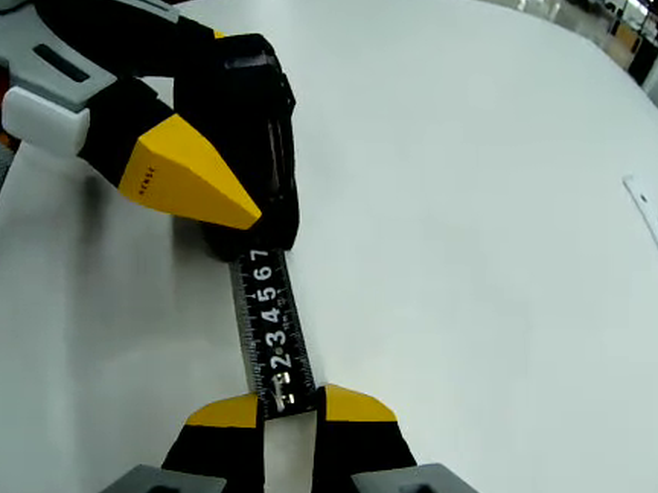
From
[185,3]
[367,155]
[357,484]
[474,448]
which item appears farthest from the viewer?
[185,3]

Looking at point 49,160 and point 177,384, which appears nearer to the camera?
point 177,384

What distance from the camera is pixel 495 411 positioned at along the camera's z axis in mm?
128

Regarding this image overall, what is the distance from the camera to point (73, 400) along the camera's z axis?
0.107 meters

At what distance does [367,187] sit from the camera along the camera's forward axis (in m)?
0.181

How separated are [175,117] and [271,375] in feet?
0.323

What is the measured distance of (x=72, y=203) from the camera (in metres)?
0.157

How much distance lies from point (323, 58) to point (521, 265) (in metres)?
0.223

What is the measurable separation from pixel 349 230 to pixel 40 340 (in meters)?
0.181

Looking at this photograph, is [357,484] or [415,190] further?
[415,190]

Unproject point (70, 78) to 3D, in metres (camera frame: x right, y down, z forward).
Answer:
(-0.088, -0.058, 0.073)

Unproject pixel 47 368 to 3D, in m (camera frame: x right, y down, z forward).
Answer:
(-0.142, 0.067, 0.111)

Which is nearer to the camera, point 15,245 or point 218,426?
point 218,426

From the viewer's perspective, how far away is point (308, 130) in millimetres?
199

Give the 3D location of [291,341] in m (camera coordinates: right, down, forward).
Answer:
(-0.013, 0.035, 0.115)

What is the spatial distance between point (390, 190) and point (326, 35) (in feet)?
0.653

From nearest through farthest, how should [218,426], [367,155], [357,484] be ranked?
[357,484] → [218,426] → [367,155]

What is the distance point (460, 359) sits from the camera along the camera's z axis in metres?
0.139

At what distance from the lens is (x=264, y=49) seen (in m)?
0.108

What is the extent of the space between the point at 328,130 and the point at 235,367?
0.152 m

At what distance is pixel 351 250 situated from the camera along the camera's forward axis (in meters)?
0.161

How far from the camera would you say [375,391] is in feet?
0.427

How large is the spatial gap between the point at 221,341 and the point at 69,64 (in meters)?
0.130
